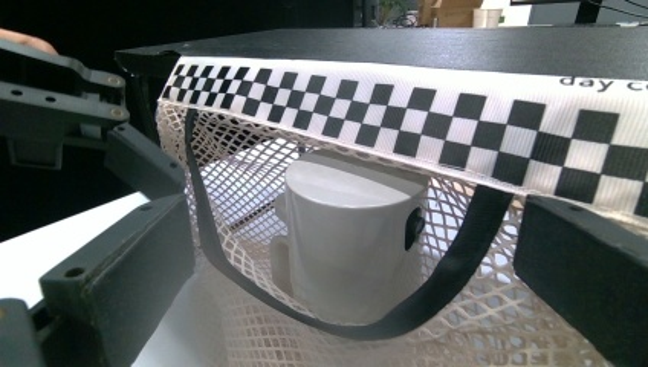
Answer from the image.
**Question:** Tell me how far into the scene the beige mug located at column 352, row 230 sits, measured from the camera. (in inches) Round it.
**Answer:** around 5 in

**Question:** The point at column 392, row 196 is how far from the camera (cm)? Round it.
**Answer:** around 12 cm

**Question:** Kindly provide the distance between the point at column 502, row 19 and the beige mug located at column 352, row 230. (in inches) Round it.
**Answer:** around 81 in

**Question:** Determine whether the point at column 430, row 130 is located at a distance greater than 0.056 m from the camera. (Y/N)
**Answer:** Y

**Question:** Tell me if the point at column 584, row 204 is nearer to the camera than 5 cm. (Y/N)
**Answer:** N

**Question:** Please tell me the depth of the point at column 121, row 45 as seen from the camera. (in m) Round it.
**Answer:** around 0.86 m

